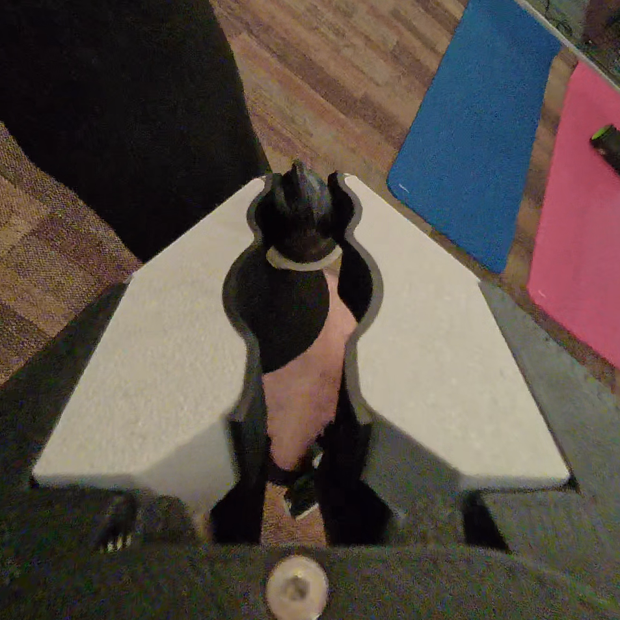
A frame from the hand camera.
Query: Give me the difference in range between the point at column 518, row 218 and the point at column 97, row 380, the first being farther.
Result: approximately 84.7 inches
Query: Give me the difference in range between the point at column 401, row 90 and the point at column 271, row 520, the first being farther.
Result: approximately 29.9 inches
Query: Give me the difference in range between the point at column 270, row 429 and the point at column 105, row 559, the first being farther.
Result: approximately 9.9 inches
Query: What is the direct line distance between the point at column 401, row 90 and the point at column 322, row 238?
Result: approximately 88.9 inches
